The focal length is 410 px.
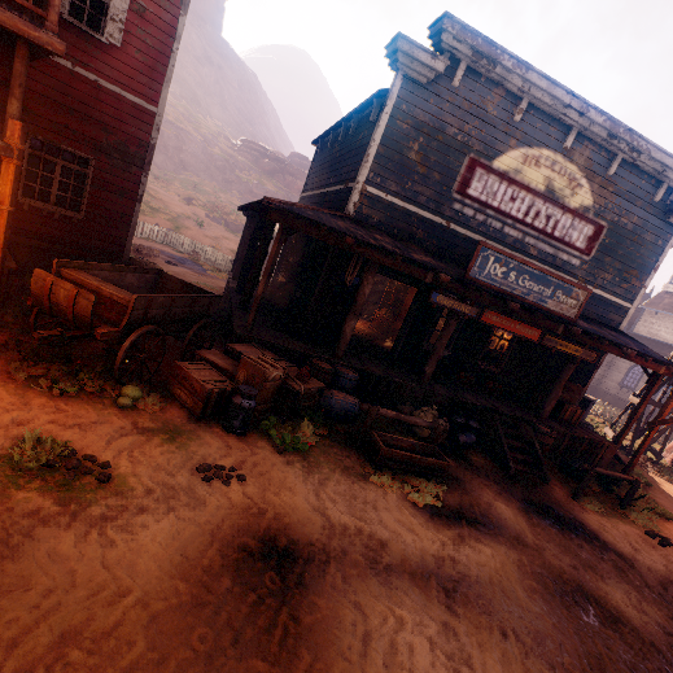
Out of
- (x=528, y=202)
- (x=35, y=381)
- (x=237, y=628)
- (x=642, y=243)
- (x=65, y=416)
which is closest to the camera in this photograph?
(x=237, y=628)

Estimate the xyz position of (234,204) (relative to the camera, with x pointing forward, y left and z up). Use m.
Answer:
(43.69, 10.81, 13.62)

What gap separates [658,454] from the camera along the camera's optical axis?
16.7 metres

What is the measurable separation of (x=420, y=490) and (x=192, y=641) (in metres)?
4.86

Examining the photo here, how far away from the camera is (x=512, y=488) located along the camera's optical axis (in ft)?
30.2

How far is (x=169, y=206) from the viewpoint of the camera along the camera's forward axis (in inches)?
1291

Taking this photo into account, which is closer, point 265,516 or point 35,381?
point 265,516

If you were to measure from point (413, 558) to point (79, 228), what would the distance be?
1094 cm

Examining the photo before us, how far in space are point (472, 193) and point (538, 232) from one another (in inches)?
96.2

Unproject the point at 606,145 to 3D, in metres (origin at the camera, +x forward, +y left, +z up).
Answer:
(12.14, -7.22, 5.08)

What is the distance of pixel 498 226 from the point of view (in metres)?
12.1

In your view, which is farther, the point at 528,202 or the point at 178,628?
the point at 528,202

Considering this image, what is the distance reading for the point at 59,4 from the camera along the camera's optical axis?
6654mm

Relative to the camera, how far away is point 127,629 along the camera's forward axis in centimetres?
303

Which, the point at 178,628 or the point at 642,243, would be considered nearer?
the point at 178,628

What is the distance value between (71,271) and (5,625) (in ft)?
17.5

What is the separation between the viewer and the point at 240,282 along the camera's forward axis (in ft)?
44.2

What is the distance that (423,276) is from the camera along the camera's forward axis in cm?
964

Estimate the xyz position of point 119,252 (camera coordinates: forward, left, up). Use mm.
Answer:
(11483, 6115, 2343)

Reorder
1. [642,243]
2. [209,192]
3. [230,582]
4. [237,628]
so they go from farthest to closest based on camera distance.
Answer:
1. [209,192]
2. [642,243]
3. [230,582]
4. [237,628]

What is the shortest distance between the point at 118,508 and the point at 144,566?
2.70 ft

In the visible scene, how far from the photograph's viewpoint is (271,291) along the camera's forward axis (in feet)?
56.3

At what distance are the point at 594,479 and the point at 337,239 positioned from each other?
10041 mm
